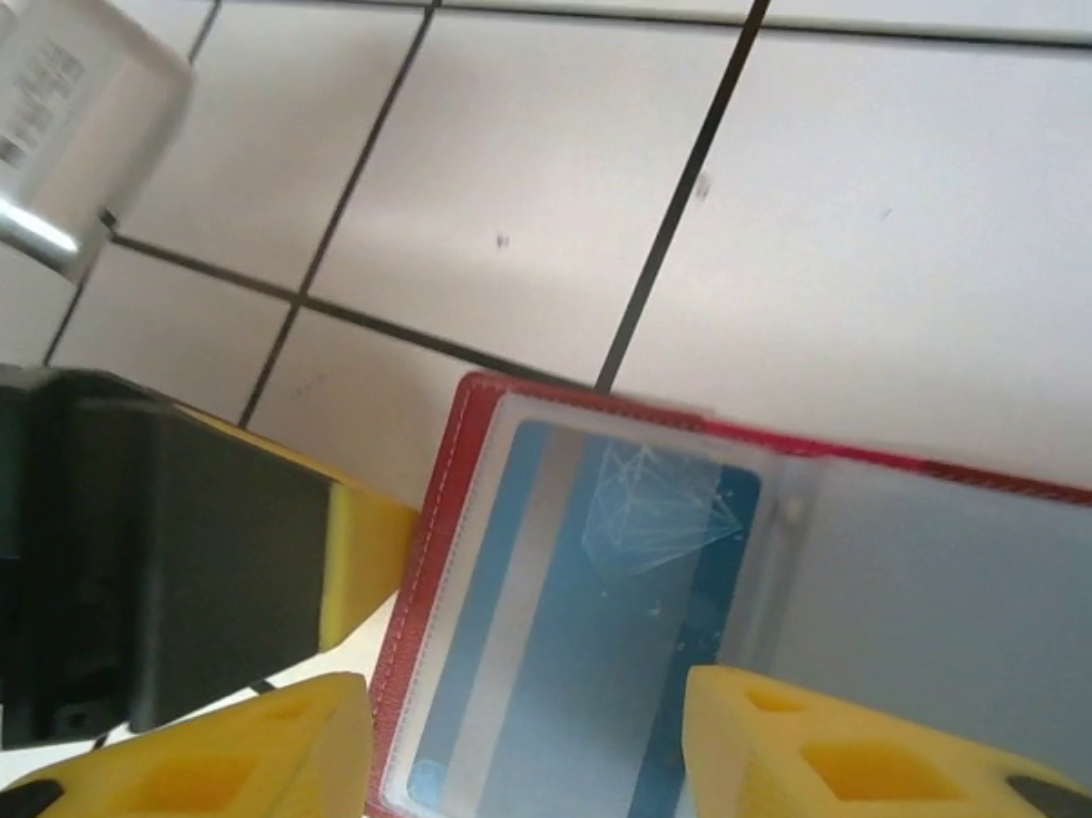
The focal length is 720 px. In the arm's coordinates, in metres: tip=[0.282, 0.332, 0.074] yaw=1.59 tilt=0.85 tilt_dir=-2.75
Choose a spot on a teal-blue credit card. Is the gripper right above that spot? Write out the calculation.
Teal-blue credit card: pixel (603, 635)
Where the gripper would land: (635, 692)
Gap right in the picture ≈ -0.006 m
Gap up in the picture ≈ 0.011 m
Picture right, in the arm's axes = (cos(yaw), sin(yaw)) = (cos(1.59), sin(1.59)) = (-0.019, 1.000)
Picture up, in the arm's axes = (-sin(yaw), cos(yaw)) = (-1.000, -0.019)
Move = gap right · picture right + gap up · picture up = -0.006 · (-0.019, 1.000) + 0.011 · (-1.000, -0.019) = (-0.011, -0.006) m
Target = tip + move = (0.282, 0.332) + (-0.011, -0.006) = (0.271, 0.326) m
Distance to move = √((-0.011)² + (-0.006)²) = 0.013 m
Lined up (within 0.02 m)? 0.013 < 0.02, so yes
